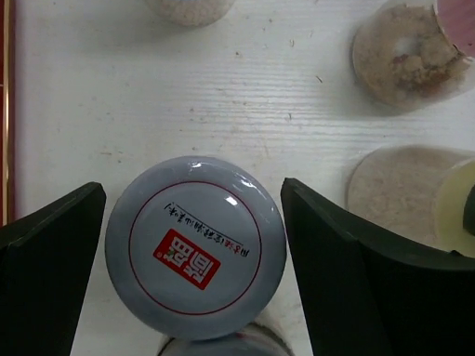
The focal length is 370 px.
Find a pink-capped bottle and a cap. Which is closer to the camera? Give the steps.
Pink-capped bottle: at (428, 46), depth ≈ 15.5 cm
Cap: at (195, 233), depth ≈ 12.2 cm
Comparison: 12.2 < 15.5
Closer to the camera: cap
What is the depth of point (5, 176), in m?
0.206
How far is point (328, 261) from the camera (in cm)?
9.3
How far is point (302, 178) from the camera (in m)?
0.217
